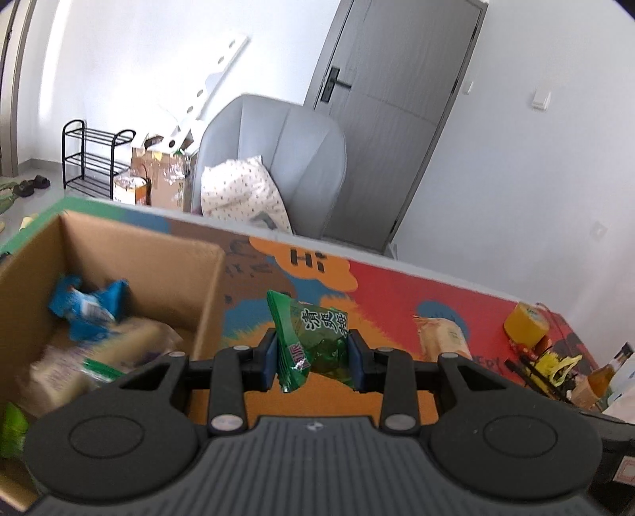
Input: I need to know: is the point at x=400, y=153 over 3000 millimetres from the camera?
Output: Nope
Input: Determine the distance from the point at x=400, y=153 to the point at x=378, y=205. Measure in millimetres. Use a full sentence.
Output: In the real scene, the point at x=400, y=153 and the point at x=378, y=205 are separated by 397 millimetres, point to point.
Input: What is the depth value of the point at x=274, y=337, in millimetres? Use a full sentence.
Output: The point at x=274, y=337 lies at roughly 127 millimetres from the camera.
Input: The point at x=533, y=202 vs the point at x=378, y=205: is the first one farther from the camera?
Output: Nope
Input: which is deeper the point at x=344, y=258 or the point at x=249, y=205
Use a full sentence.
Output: Given the point at x=344, y=258 and the point at x=249, y=205, the farther one from the lens is the point at x=249, y=205.
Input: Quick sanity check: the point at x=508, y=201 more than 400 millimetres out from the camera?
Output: Yep
